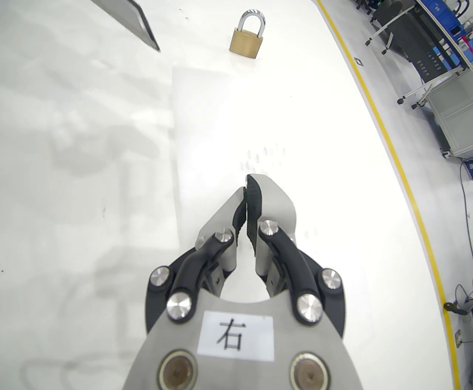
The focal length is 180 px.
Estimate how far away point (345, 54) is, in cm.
201.0
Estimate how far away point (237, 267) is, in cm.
17.7
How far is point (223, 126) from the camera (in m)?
0.224
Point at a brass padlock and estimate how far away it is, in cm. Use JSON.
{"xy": [245, 44], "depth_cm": 26.4}
